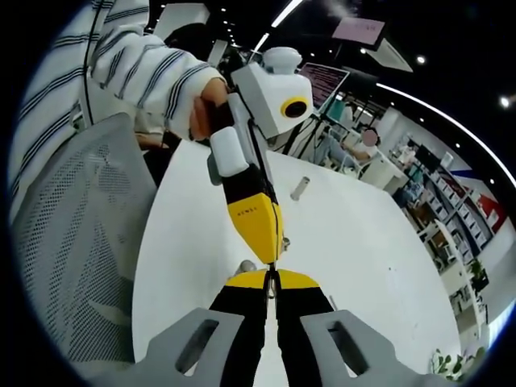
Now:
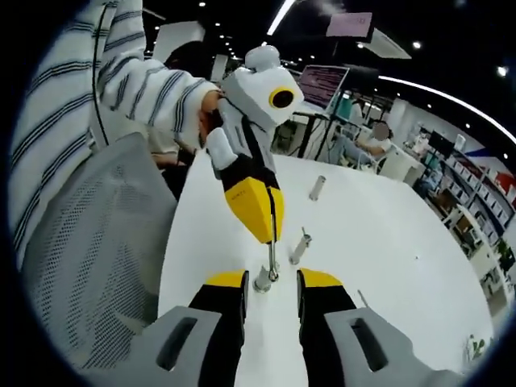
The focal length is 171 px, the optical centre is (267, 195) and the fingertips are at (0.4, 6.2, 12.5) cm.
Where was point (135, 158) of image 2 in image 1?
[120, 139]
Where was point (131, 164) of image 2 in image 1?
[114, 145]
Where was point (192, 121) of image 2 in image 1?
[186, 107]
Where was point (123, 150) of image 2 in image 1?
[108, 130]
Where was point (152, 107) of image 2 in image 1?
[144, 87]
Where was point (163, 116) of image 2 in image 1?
[155, 98]
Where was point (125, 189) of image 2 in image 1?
[106, 170]
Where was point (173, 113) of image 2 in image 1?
[167, 96]
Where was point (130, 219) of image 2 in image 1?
[108, 203]
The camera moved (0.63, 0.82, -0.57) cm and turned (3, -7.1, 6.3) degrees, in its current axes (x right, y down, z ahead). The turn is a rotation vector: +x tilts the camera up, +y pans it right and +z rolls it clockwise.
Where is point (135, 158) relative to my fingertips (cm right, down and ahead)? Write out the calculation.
Match in image 1: (120, 139)
Lens distortion: too large to triangulate
Depth by eye ~ 21.2 cm
Right of the camera ~ -21.3 cm
Down from the camera ~ -6.0 cm
From the fingertips = (right, down, depth) - fingertips = (-21.3, -6.0, 21.2) - (0.4, 6.2, 12.5) = (-21.7, -12.2, 8.7) cm
Would closing now pinch that exact spot? no
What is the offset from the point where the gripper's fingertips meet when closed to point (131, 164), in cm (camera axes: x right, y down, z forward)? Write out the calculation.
Match in image 1: (114, 145)
Lens distortion: too large to triangulate
Depth by eye ~ 20.2 cm
Right of the camera ~ -21.4 cm
Down from the camera ~ -4.8 cm
From the fingertips = (right, down, depth) - fingertips = (-21.4, -4.8, 20.2) - (0.4, 6.2, 12.5) = (-21.8, -11.0, 7.7) cm
Would closing now pinch that exact spot? no
